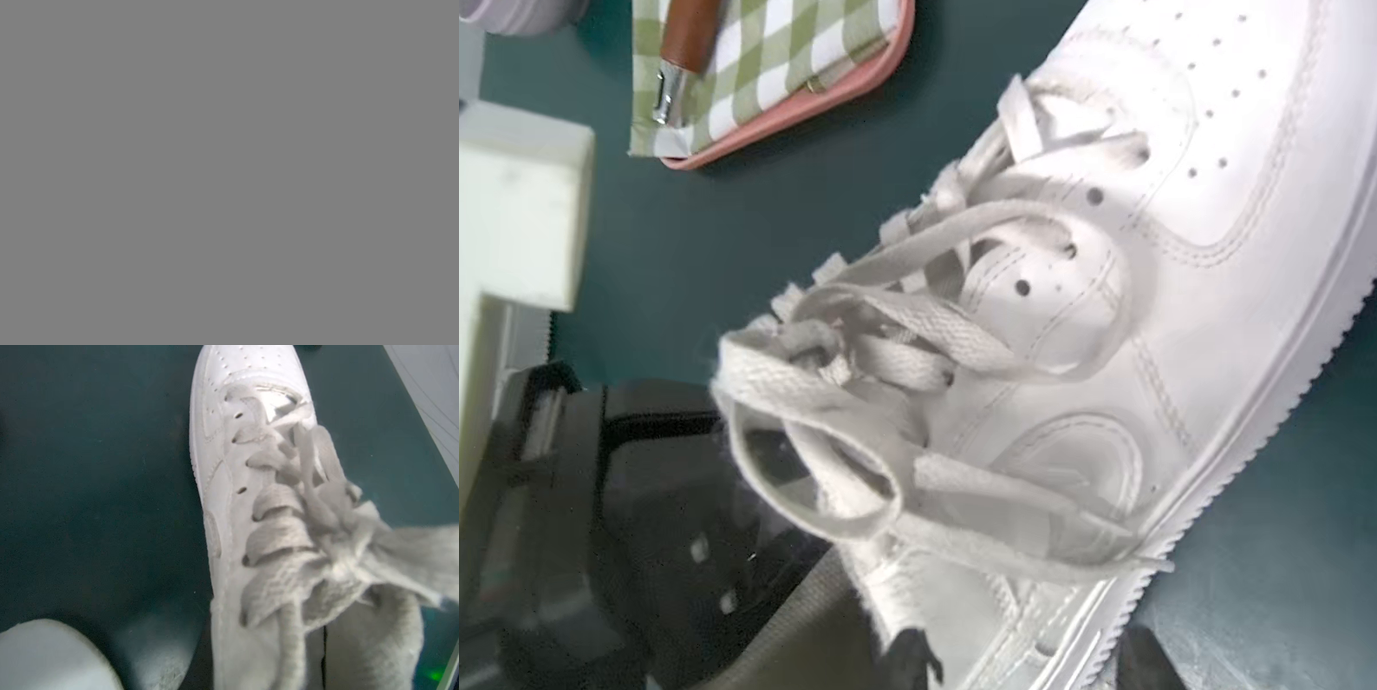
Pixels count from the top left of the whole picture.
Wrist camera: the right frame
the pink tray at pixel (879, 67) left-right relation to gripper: left
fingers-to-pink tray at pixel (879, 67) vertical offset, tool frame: 7.0 cm up
